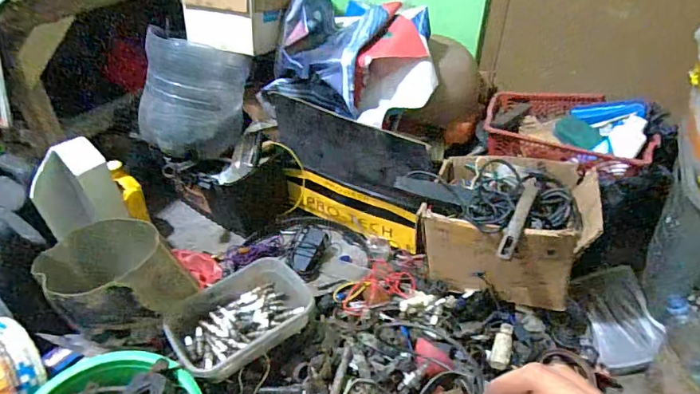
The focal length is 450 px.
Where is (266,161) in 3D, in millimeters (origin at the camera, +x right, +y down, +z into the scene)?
(-208, -89, 1135)

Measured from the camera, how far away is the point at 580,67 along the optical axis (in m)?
1.104

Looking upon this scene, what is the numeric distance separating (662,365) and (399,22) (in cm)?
81.9

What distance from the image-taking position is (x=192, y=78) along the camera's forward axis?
3.367 ft

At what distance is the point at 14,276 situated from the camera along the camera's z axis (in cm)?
77.8

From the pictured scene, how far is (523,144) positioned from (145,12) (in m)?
0.917

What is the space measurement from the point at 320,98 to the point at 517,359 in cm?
64.5

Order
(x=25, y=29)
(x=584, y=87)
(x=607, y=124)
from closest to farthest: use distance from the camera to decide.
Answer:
(x=25, y=29)
(x=607, y=124)
(x=584, y=87)

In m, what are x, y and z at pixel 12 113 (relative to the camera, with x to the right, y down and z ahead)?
(-0.665, -0.164, 0.895)

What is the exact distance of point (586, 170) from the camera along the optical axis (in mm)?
923

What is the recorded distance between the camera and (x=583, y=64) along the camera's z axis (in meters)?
1.101

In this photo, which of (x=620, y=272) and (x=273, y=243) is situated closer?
(x=620, y=272)

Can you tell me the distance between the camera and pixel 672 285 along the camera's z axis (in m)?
0.872

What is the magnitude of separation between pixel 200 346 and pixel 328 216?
0.460 m

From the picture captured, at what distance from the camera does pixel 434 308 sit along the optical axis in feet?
3.010

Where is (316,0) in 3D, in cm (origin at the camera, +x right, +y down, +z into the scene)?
(-7.3, -43.6, 100.8)

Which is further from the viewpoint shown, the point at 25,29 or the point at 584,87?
the point at 584,87

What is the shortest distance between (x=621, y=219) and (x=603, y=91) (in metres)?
0.342

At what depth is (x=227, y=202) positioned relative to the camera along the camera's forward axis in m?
1.147

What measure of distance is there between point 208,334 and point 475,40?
90.4 cm

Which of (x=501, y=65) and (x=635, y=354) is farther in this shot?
(x=501, y=65)

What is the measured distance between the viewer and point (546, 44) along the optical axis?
3.682 ft

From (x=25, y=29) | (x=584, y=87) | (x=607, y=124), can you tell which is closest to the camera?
(x=25, y=29)
